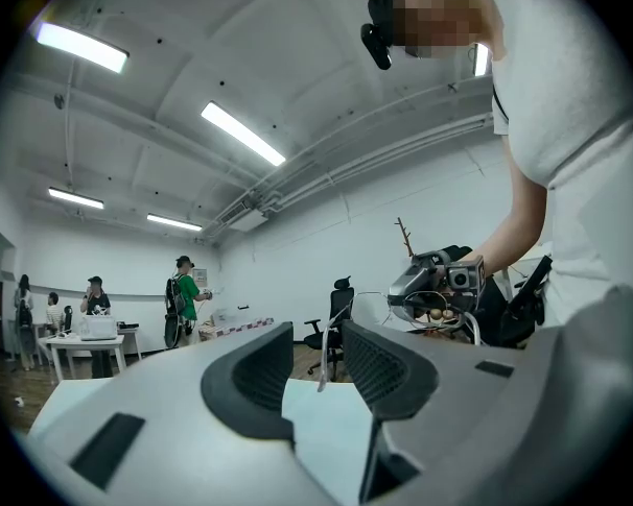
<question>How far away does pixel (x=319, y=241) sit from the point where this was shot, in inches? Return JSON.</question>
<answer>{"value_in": 123}</answer>
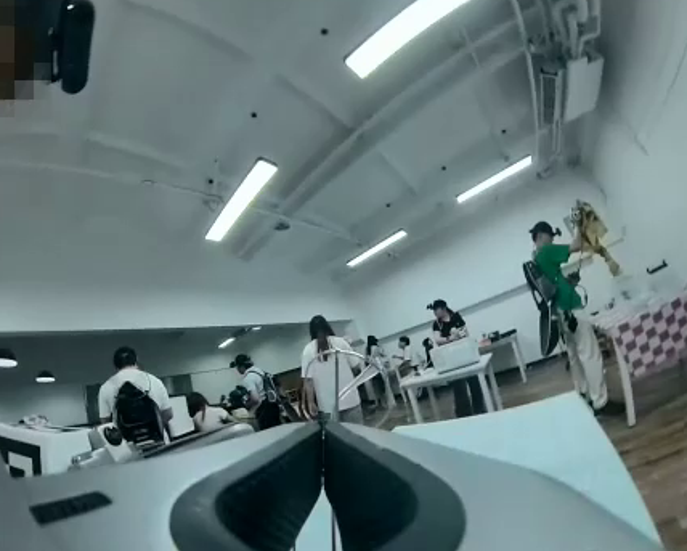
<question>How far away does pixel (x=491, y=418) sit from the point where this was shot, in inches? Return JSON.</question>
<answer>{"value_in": 29}</answer>
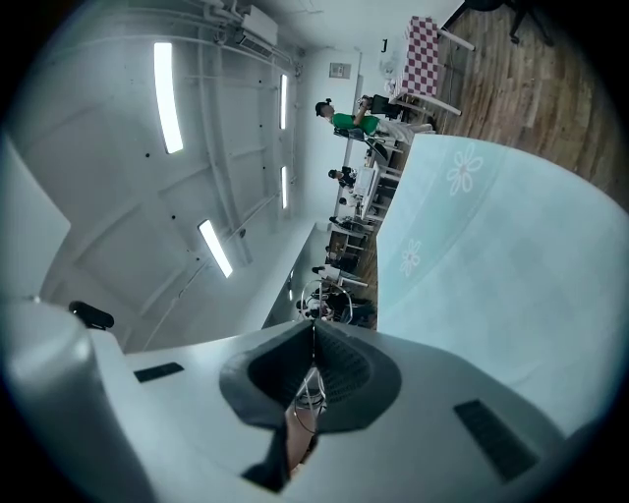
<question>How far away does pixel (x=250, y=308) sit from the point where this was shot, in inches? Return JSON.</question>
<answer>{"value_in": 123}</answer>
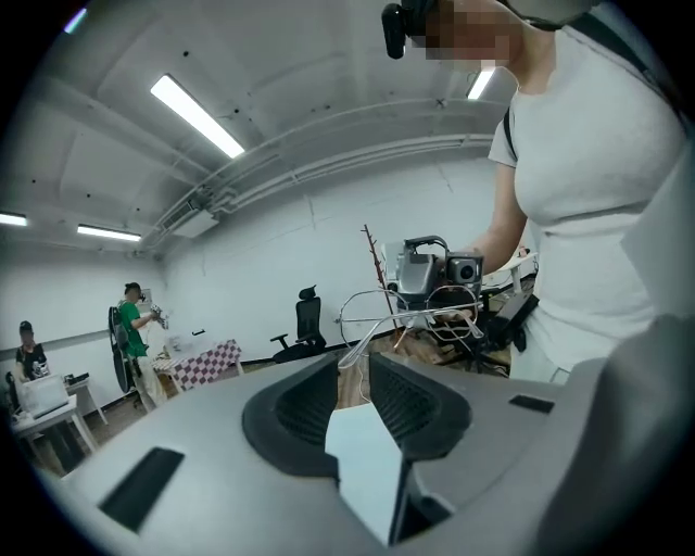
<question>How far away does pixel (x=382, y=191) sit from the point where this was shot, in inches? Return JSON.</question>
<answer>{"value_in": 107}</answer>
